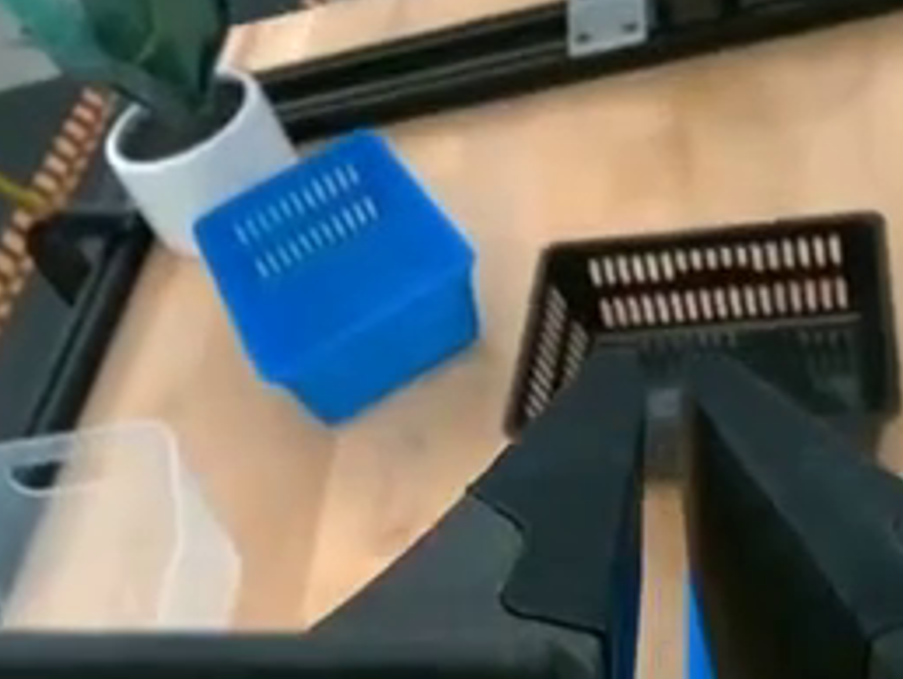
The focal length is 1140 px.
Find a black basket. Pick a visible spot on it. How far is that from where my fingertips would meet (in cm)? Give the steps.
Where the fingertips would meet: at (664, 416), depth: about 11.0 cm
Black basket: at (754, 292), depth: about 51.9 cm
Ahead = object depth - fingertip depth = 51.9 - 11.0 = 40.9 cm
Right of the fingertips: about 7.9 cm
Down from the fingertips: about 1.5 cm
Straight-line distance = sqrt(ahead^2 + right^2 + down^2) = sqrt(40.9^2 + 7.9^2 + 1.5^2) = 41.7 cm
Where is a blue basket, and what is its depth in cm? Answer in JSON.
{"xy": [334, 253], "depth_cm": 65.1}
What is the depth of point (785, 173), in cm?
60.2
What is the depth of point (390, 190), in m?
0.635
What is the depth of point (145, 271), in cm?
69.5
